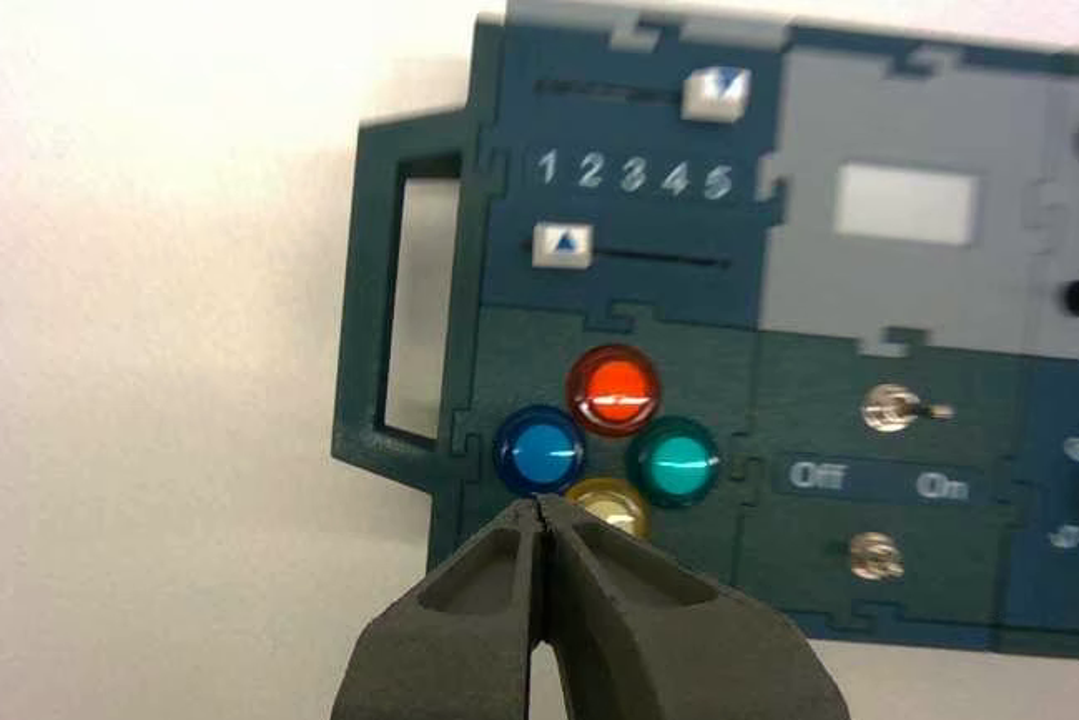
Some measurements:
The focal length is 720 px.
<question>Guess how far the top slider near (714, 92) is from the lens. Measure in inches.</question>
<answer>9.3 in</answer>
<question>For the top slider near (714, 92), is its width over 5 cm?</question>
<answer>nope</answer>
